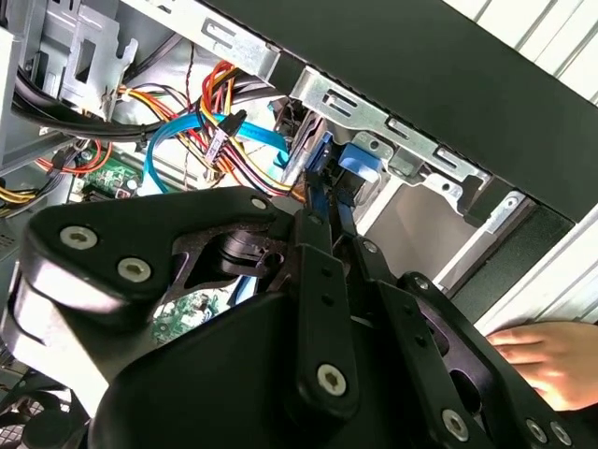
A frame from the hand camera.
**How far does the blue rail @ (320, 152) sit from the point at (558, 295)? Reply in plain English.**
That's roughly 34.4 cm.

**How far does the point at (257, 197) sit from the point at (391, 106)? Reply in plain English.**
That's roughly 5.8 cm.

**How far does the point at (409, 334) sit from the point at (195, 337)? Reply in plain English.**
That's roughly 4.8 cm.

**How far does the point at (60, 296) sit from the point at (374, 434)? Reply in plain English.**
That's roughly 6.2 cm.

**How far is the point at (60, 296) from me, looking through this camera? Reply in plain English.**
The camera is 6.6 cm from the point at (60, 296).

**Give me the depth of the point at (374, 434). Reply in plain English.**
I'd estimate 6.6 cm.

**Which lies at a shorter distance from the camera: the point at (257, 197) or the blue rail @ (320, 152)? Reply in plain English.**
That would be the point at (257, 197).

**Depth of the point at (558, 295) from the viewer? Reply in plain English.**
Approximately 37.0 cm.

